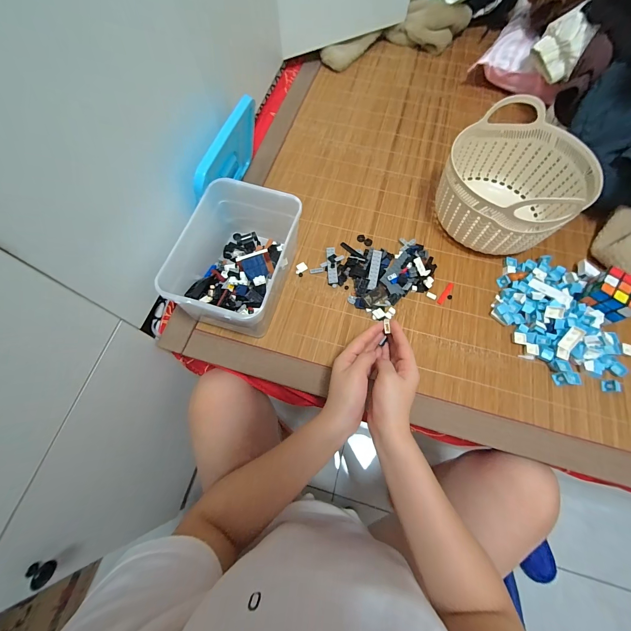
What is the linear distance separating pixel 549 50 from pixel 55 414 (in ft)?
3.485

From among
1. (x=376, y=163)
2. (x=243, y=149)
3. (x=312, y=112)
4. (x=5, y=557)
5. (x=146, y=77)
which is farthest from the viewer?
(x=312, y=112)

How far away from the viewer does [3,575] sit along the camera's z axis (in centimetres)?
32.3

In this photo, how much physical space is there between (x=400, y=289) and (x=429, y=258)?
94mm

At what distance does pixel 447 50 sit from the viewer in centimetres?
78.9

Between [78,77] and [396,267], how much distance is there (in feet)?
1.611

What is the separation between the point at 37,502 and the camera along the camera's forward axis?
13.39 inches

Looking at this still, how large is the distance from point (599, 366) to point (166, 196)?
0.724m

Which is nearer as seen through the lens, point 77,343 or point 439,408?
point 77,343

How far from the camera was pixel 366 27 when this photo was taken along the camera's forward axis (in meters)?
0.762

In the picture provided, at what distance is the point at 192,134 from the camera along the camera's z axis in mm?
468

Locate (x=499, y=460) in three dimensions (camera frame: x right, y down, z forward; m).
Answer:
(0.274, 0.216, 0.431)

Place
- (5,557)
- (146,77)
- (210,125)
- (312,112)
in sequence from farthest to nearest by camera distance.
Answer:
(312,112) → (210,125) → (146,77) → (5,557)

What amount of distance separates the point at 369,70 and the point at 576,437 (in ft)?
3.025

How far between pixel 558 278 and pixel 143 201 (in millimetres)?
695

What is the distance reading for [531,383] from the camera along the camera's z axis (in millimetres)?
447

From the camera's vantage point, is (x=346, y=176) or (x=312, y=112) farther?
(x=312, y=112)

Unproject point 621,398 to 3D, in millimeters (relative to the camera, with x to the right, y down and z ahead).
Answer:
(462, 126, 437)

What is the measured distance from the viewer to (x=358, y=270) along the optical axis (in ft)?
1.706

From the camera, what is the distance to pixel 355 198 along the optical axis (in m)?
0.591

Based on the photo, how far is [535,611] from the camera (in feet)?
2.295

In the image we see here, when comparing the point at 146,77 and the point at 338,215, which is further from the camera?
the point at 338,215

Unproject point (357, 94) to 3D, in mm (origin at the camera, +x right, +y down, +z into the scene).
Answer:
(105, -553, 722)
